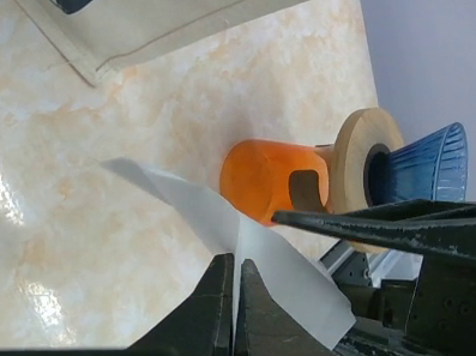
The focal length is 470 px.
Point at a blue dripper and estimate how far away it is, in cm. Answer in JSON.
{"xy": [422, 163], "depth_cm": 34.1}
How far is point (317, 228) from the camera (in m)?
0.162
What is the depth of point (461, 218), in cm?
17.5
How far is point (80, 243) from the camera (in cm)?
34.2
